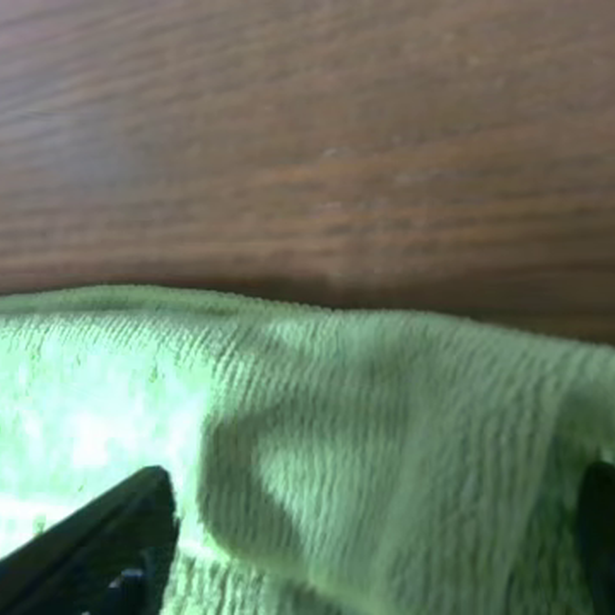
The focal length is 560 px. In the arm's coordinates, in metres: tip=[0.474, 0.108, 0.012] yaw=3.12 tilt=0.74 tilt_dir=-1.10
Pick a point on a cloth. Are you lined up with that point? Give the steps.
Cloth: at (376, 441)
Where the gripper would land, going straight down: (367, 508)
Error right in the image ~ 0.003 m
Error up in the image ~ 0.011 m
Image right, in the arm's axes = (cos(yaw), sin(yaw)) = (cos(3.12), sin(3.12)) = (-1.000, 0.022)
Image up, in the arm's axes = (-sin(yaw), cos(yaw)) = (-0.022, -1.000)
Move = error right * image right + error up * image up = 0.003 * (-1.000, 0.022) + 0.011 * (-0.022, -1.000) = (-0.003, -0.011) m
Goal = tip + move = (0.474, 0.108) + (-0.003, -0.011) = (0.471, 0.097) m
Length of the move = sqrt((-0.003)**2 + (-0.011)**2) = 0.011 m
Lined up (within 0.02 m)? 0.011 < 0.02, so yes
